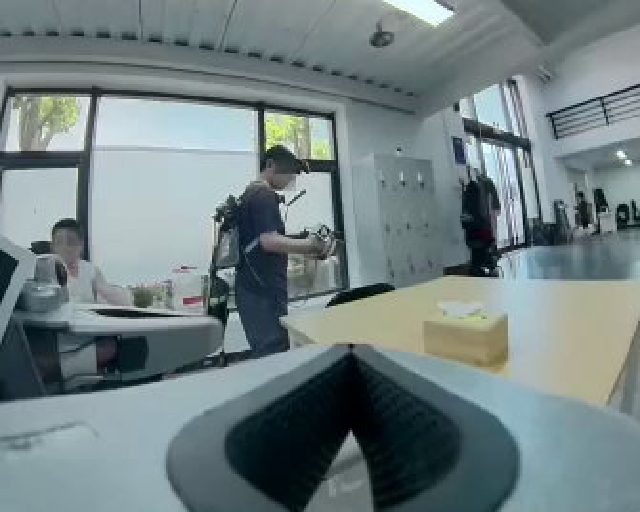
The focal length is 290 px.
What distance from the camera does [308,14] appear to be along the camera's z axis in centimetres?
176.9

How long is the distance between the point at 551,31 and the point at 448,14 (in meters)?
1.350

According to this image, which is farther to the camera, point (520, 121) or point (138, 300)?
point (520, 121)

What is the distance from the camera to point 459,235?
3826 mm

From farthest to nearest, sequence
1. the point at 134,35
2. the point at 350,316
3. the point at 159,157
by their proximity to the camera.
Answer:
the point at 159,157 > the point at 134,35 > the point at 350,316

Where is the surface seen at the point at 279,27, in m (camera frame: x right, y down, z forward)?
(-0.384, -1.855, 1.918)

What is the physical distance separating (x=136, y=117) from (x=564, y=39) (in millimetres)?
4036

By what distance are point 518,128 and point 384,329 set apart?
5.186m

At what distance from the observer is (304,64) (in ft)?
8.165

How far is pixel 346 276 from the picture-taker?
3310 mm

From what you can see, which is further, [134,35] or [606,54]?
[606,54]

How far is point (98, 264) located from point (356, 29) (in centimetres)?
302.2

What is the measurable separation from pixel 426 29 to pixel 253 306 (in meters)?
2.603

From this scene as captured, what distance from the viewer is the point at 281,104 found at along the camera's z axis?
2.813 meters

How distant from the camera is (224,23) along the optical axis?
1809 mm

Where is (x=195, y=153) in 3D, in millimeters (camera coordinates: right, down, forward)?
(-1209, -936, 2556)

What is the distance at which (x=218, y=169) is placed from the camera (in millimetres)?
2661

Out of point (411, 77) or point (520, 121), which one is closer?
point (411, 77)

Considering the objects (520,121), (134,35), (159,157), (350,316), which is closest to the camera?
(350,316)

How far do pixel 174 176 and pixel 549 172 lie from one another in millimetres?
5455

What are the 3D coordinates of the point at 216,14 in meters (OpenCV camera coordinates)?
(-0.858, -1.798, 1.692)

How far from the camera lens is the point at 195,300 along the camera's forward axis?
2.547m

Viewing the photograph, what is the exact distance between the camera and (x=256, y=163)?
2.811 metres
